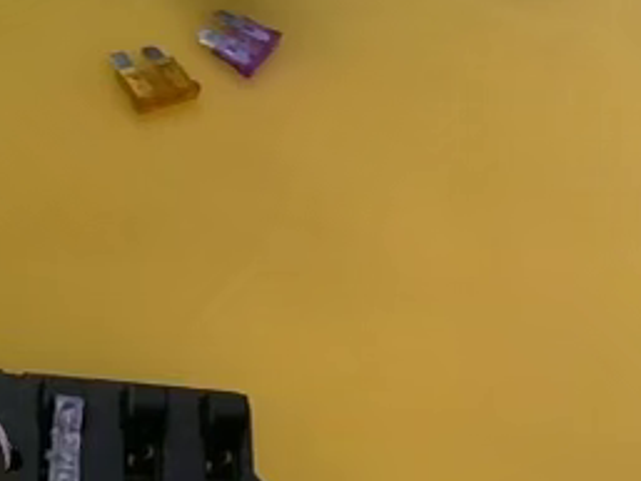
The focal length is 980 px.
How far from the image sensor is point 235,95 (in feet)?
0.814

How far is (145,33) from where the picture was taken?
9.78 inches

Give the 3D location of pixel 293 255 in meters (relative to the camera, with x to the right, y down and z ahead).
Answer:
(-0.007, 0.004, 0.228)

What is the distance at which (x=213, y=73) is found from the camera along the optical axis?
24.9cm

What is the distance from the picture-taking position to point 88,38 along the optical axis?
0.790 ft

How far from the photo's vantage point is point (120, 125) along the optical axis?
23.0cm

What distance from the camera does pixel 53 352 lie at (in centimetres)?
19.1

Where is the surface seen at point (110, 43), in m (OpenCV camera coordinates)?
(-0.052, -0.048, 0.242)

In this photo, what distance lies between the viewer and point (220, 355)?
8.07 inches

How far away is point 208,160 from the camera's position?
0.234 m

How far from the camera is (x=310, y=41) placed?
0.883ft

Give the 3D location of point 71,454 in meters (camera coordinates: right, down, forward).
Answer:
(-0.041, 0.035, 0.155)
